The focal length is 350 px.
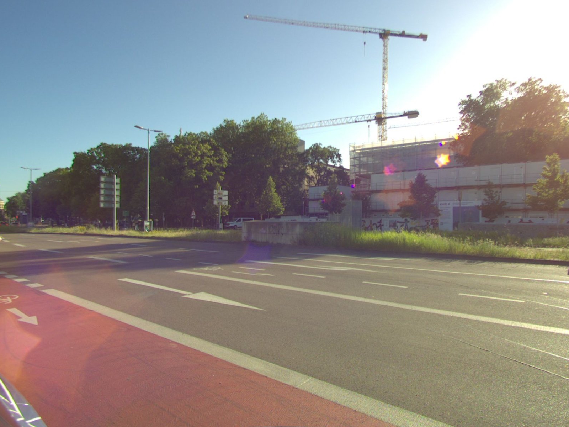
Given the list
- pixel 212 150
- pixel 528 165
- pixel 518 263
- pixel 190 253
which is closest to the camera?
pixel 518 263

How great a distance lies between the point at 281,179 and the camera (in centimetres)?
7923

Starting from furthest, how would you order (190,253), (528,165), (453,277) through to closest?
(528,165) → (190,253) → (453,277)

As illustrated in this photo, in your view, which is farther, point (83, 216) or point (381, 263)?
point (83, 216)

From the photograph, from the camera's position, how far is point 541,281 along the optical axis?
747cm

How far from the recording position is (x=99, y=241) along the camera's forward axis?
24608 mm

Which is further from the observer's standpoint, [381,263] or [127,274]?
[381,263]

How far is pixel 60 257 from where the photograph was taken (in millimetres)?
14268

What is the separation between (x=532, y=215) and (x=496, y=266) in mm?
39407

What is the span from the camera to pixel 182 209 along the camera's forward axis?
61.0 meters

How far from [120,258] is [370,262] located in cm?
916

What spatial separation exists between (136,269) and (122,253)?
6.04 metres

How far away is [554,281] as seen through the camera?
7298mm

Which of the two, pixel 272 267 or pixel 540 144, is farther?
pixel 540 144

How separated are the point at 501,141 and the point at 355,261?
48.3 meters

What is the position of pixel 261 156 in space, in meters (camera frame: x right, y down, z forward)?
(-5.13, -12.47, 79.43)

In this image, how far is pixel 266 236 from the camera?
17.7 metres

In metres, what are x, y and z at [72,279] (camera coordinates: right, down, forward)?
(-5.40, 1.62, 9.08)

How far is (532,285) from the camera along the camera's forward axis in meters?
7.09

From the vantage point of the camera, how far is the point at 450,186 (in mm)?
46093

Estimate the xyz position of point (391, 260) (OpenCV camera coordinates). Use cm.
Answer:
(350, 148, 1156)

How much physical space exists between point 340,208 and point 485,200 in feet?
61.4

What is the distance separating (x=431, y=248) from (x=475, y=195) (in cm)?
3795
